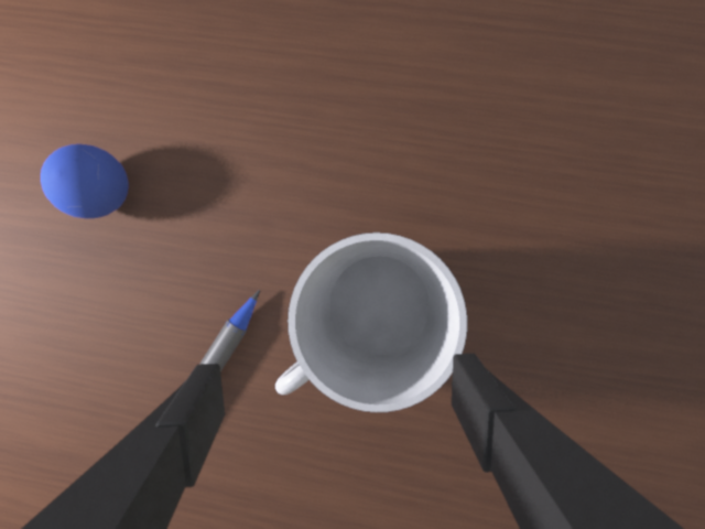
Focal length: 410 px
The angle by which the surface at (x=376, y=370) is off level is 87 deg.
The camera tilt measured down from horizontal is 85 deg.
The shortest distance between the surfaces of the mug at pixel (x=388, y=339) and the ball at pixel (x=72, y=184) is 17.3 centimeters.
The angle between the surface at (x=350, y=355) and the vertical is 3 deg.
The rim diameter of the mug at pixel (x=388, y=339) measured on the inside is 8.6 centimeters.
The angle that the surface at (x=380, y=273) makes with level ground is 0 deg.
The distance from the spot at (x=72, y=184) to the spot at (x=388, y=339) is 25.7 centimeters.
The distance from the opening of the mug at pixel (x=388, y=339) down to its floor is 10.7 centimeters.
